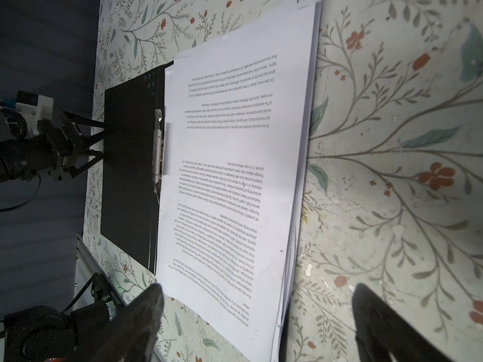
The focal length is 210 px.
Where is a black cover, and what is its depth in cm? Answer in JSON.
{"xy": [133, 99], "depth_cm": 37.9}
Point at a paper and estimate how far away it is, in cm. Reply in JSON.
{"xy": [239, 87], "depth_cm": 22.1}
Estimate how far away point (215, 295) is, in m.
0.239
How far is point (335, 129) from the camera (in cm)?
16.1
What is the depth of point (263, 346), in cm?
19.4
